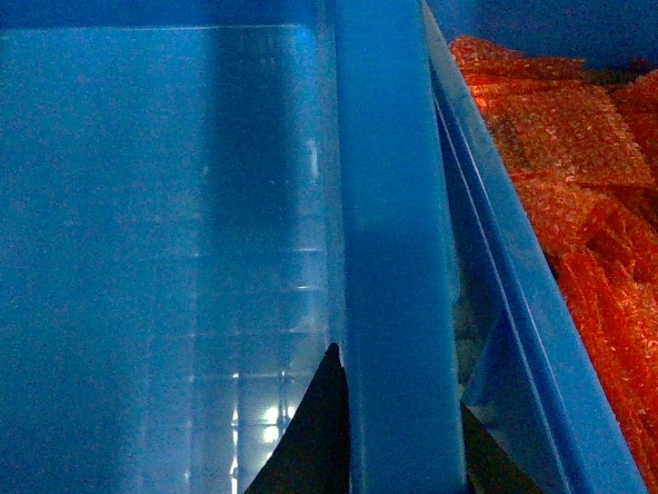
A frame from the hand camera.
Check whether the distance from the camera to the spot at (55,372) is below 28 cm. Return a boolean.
true
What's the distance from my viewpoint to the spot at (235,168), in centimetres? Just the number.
25.1
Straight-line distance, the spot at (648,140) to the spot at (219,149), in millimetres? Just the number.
372
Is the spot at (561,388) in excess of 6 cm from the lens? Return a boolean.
true
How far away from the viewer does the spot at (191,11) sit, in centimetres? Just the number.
27.3
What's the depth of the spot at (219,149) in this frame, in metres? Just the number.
0.254
